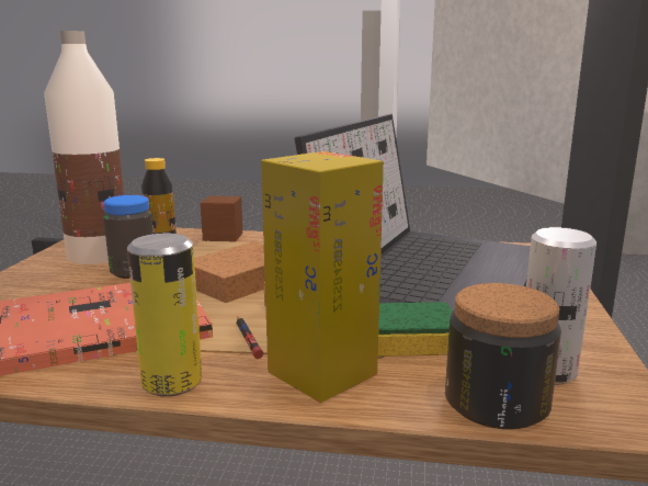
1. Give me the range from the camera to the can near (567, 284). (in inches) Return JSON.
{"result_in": 20.1}
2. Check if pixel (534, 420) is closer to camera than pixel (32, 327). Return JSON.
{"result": true}
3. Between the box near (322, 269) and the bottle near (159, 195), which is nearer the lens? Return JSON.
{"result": "box"}
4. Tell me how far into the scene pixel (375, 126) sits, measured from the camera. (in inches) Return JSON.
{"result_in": 34.1}
